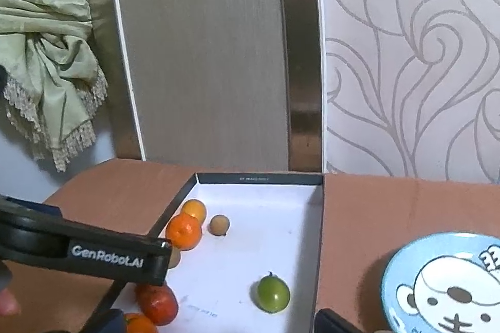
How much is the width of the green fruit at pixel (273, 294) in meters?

0.034

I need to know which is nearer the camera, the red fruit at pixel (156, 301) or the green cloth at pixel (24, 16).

red fruit

